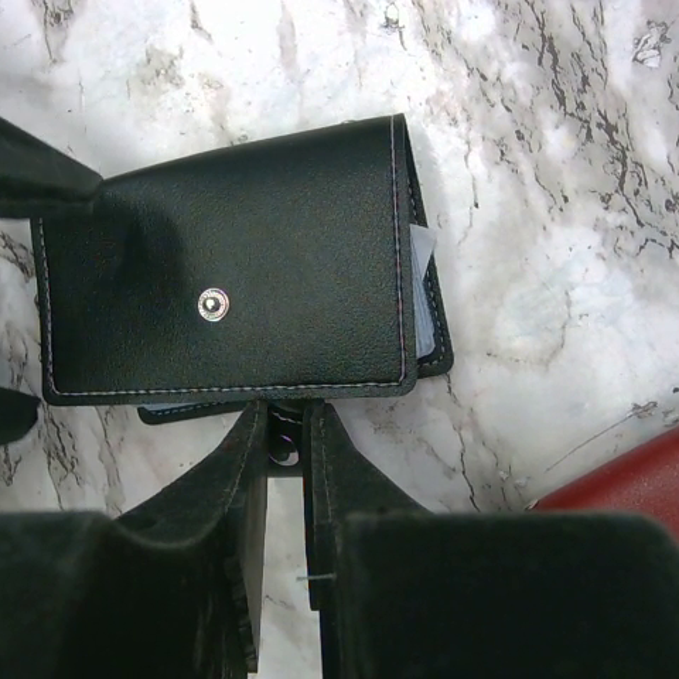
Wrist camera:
How far forward is the card holder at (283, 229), measured from the fingertips along where the gripper points? In m, please. Leave out the unit.
0.035

